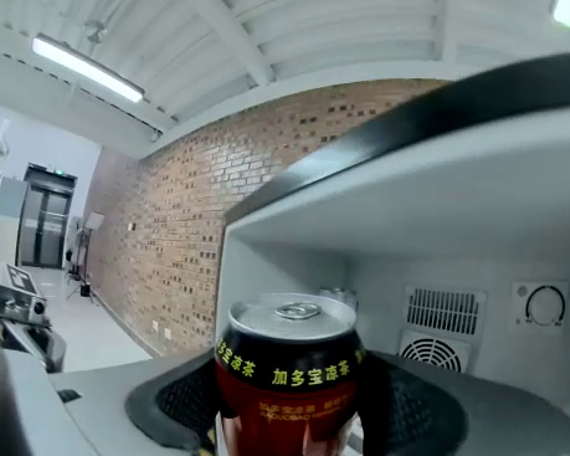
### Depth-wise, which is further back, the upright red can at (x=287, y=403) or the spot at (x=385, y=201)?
the spot at (x=385, y=201)

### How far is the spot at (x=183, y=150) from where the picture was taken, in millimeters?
1910 millimeters

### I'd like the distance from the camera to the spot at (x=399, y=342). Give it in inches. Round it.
8 inches

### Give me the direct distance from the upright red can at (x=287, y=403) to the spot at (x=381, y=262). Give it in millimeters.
255 millimeters

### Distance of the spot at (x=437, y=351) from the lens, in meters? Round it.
0.16 meters

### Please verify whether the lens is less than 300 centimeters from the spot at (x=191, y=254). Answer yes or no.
yes

